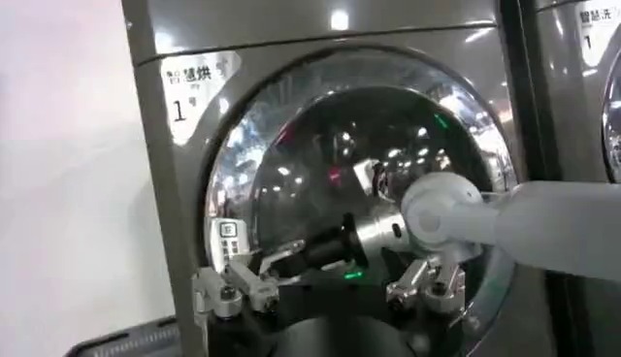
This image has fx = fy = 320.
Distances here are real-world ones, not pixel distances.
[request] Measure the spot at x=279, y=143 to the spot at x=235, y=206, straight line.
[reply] Just about 12.0 cm.
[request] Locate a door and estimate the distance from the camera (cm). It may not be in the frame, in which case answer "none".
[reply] x=292, y=155, 52.0 cm
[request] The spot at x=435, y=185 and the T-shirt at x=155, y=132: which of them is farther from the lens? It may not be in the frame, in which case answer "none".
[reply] none
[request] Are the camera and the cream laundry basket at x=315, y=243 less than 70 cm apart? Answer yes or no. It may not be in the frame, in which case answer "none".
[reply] none
